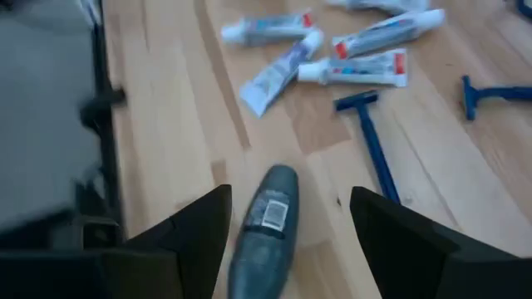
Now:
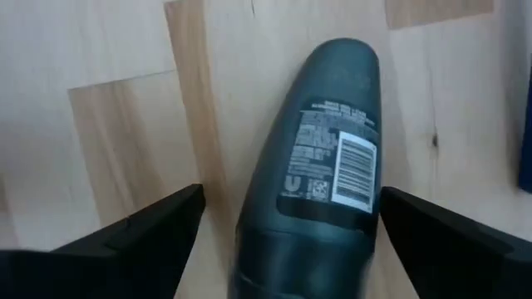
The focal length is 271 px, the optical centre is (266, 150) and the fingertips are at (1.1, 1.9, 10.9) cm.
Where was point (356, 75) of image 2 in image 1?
[281, 178]
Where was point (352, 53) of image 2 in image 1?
[280, 170]
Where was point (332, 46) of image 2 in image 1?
[273, 168]
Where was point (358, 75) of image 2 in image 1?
[282, 178]
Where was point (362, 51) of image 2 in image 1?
[284, 169]
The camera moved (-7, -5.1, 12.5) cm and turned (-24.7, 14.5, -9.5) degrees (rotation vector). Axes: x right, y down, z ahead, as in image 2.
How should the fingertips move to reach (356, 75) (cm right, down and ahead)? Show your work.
Match in image 1: (281, 178)
Lens distortion: small
Without the rotation = (281, 178) rotated by (24.7, -14.5, 9.5) degrees = (215, 53)
Disparity in x = 215 - 356 = -141 px
Pixels from centre = 215 - 266 = -51 px
Depth = (focal length · move right - pixels from centre · move ahead) / disparity = (271 · (-7) - (-51) · 12.5) / (-141) = (-1897 - (-637.5)) / (-141) = -1259.5 / (-141) = 8.9 cm
Right of the camera = (x - centre x) · depth / focal length = (356 - 266) · 8.9 / 271 = 3.0 cm
Down from the camera = (y - centre y) · depth / focal length = (75 - 150) · 8.9 / 271 = -2.5 cm
From the fingertips = (right, down, depth) - fingertips = (3.0, -2.5, 8.9) - (1.1, 1.9, 10.9) = (1.9, -4.4, -2.0) cm
Between the fingers? no
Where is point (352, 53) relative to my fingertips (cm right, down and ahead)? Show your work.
Match in image 1: (280, 170)
Lens distortion: small
Without the rotation = (280, 170) rotated by (24.7, -14.5, 9.5) degrees = (215, 44)
Disparity in x = 215 - 352 = -137 px
Pixels from centre = 215 - 266 = -51 px
Depth = (focal length · move right - pixels from centre · move ahead) / disparity = (271 · (-7) - (-51) · 12.5) / (-137) = (-1897 - (-637.5)) / (-137) = -1259.5 / (-137) = 9.2 cm
Right of the camera = (x - centre x) · depth / focal length = (352 - 266) · 9.2 / 271 = 2.9 cm
Down from the camera = (y - centre y) · depth / focal length = (53 - 150) · 9.2 / 271 = -3.3 cm
From the fingertips = (right, down, depth) - fingertips = (2.9, -3.3, 9.2) - (1.1, 1.9, 10.9) = (1.8, -5.2, -1.7) cm
Between the fingers? no
